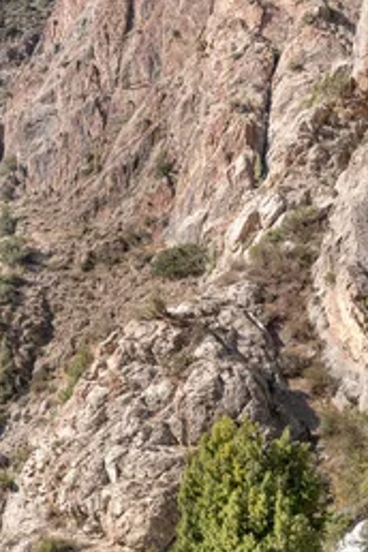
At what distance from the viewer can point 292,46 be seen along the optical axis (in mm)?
44561

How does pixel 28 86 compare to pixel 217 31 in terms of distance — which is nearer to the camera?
pixel 217 31

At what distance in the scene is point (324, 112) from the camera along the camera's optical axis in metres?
37.1

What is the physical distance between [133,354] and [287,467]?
49.6 feet

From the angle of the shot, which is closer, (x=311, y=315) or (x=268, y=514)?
(x=268, y=514)

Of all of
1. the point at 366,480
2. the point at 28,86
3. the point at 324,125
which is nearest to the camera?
the point at 366,480

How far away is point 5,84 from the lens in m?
75.3

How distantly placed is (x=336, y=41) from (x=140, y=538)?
99.4ft

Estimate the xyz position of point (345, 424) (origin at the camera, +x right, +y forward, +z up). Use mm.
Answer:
(5430, 25795, -5023)

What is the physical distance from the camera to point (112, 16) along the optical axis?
6202 centimetres

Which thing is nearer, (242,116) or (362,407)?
(362,407)

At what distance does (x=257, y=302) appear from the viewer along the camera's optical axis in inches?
1231

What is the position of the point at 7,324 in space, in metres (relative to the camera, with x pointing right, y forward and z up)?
(-9.89, 42.91, -2.73)

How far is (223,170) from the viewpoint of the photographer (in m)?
42.5

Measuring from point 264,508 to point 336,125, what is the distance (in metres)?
26.9

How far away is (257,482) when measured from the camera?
43.8 ft

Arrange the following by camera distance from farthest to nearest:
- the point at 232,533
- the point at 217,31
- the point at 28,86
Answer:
the point at 28,86 → the point at 217,31 → the point at 232,533

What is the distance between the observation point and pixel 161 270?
137ft

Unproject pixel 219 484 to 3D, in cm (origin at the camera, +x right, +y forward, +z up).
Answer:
(63, 1349, -372)

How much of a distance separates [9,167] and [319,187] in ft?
113

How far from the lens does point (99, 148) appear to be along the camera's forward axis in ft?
188

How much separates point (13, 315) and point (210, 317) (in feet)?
56.0

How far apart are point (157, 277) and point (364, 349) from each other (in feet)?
56.1
